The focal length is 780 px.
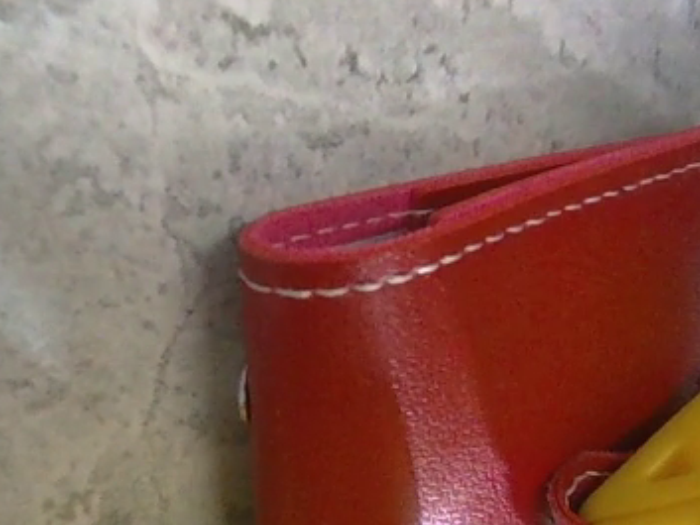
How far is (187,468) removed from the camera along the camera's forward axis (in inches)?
3.00

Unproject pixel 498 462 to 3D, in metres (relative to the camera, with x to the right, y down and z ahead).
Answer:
(0.017, 0.023, 0.088)

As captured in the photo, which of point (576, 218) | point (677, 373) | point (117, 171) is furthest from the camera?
point (677, 373)

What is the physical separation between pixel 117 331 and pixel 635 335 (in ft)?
0.212

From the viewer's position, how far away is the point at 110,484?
0.071 m

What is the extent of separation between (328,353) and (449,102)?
0.030 meters

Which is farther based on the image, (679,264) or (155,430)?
(679,264)

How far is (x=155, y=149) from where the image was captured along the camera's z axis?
2.44 inches

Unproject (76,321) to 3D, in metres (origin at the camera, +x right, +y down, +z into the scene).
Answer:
(-0.022, 0.005, 0.063)

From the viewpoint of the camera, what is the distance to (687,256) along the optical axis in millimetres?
99

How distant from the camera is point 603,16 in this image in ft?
0.294

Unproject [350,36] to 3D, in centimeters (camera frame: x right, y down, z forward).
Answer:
(0.0, -2.0, 7.0)

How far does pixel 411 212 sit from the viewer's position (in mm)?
78

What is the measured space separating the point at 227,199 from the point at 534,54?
0.127ft

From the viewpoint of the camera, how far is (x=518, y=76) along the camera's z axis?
85mm

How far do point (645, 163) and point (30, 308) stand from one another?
0.064 m

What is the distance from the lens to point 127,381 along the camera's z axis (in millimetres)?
68

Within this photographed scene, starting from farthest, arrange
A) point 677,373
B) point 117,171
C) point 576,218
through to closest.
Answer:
point 677,373 → point 576,218 → point 117,171

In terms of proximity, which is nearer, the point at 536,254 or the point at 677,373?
the point at 536,254

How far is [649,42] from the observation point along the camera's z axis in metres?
0.097
